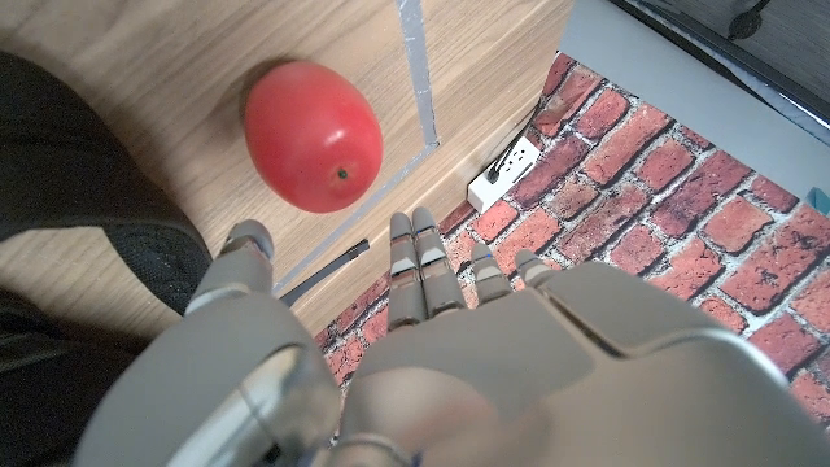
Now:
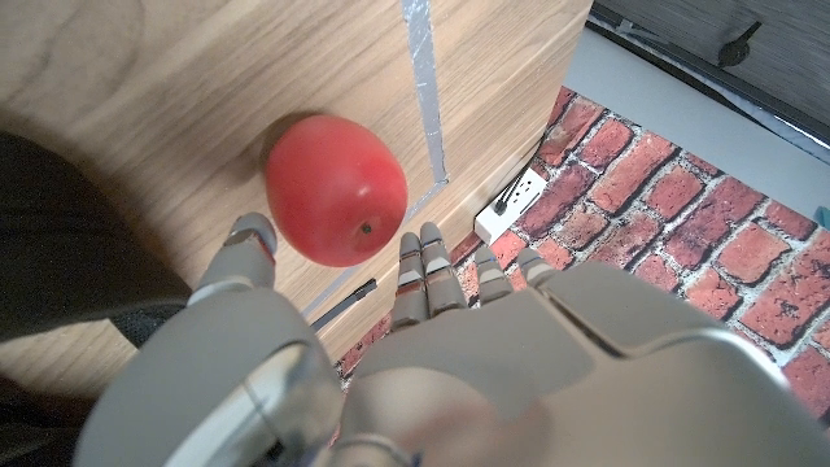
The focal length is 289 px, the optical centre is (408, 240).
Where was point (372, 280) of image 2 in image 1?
[365, 241]
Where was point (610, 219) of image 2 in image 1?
[600, 191]
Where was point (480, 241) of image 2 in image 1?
[473, 210]
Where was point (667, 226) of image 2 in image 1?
[655, 197]
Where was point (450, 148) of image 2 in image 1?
[441, 109]
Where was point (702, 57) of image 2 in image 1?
[712, 29]
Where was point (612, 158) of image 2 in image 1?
[607, 130]
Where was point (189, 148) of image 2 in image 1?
[184, 88]
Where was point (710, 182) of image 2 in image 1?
[700, 155]
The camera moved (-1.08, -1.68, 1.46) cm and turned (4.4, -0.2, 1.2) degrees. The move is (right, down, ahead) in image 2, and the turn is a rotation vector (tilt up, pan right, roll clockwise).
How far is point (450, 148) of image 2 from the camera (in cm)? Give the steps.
In image 1: (441, 109)
Lens distortion: small, but non-square pixels can throw off triangulation
Depth ~ 30.3 cm
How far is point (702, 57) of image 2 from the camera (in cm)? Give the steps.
In image 1: (712, 29)
Lens distortion: small, but non-square pixels can throw off triangulation
Depth ~ 114.2 cm
